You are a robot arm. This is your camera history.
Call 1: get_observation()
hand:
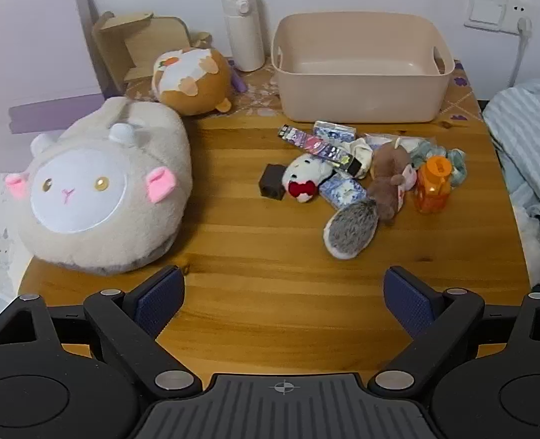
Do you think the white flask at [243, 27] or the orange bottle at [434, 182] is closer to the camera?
the orange bottle
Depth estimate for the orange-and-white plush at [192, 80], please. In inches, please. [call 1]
23.8 inches
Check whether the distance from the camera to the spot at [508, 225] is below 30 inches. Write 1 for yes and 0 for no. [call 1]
1
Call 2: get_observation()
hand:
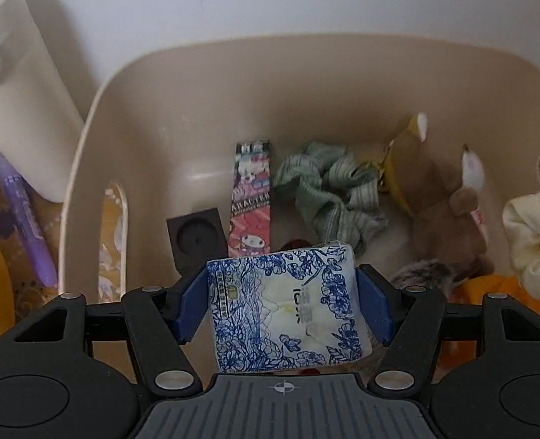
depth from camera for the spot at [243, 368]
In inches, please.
4.9 inches
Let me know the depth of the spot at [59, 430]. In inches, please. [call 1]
1.9 inches
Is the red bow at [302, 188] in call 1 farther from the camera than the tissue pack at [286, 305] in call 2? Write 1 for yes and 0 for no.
1
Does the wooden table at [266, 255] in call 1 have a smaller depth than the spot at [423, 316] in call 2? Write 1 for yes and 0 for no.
0
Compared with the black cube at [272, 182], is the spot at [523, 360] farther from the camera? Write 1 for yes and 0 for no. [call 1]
0
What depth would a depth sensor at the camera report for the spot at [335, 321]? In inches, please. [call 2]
4.9 inches
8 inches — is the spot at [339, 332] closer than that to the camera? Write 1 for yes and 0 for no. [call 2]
1
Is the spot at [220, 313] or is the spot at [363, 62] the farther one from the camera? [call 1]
the spot at [363, 62]
